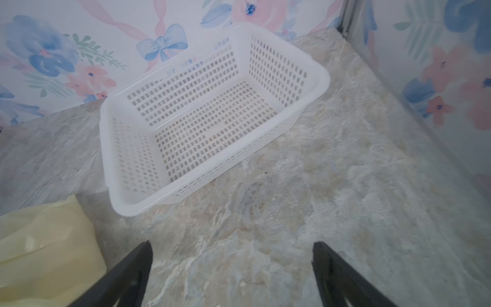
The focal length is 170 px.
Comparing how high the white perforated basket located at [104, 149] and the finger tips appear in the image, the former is higher.
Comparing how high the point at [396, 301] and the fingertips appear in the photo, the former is lower.
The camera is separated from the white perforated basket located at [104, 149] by 276 mm.
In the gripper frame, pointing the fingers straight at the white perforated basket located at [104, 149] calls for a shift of 210 mm left and 29 mm down.
